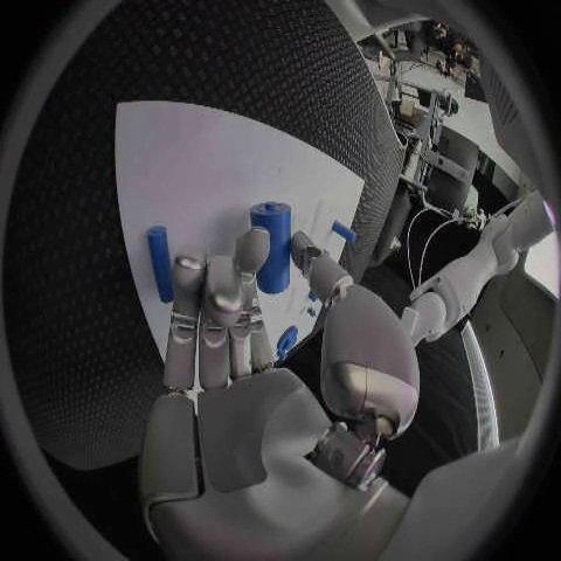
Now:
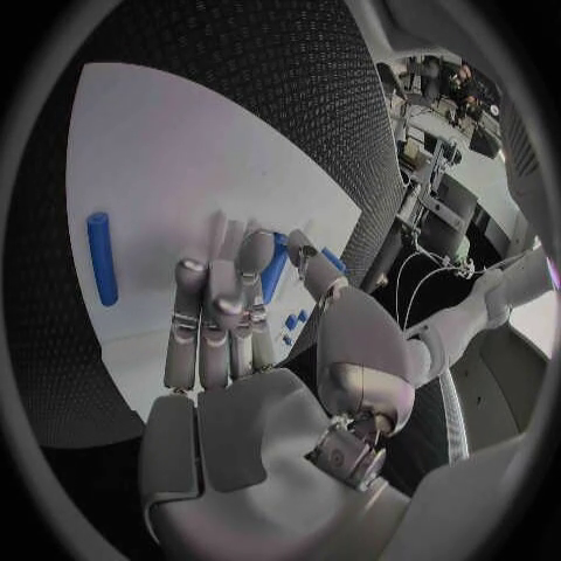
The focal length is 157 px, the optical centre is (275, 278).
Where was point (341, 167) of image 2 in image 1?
[341, 147]
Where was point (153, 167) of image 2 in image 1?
[191, 183]
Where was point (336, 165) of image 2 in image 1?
[336, 146]
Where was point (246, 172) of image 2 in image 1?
[264, 172]
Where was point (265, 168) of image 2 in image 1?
[279, 165]
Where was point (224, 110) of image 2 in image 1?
[241, 125]
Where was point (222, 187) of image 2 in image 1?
[247, 188]
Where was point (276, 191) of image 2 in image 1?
[289, 182]
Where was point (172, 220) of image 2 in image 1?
[210, 223]
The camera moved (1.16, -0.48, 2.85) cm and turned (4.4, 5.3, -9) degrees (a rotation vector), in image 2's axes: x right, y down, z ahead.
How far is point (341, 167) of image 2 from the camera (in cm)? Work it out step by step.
Same point in image 1: (341, 147)
Lens distortion: too large to triangulate
Depth ≈ 17.8 cm
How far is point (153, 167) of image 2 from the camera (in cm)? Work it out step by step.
Same point in image 1: (191, 183)
Lens distortion: too large to triangulate
Depth ≈ 6.9 cm
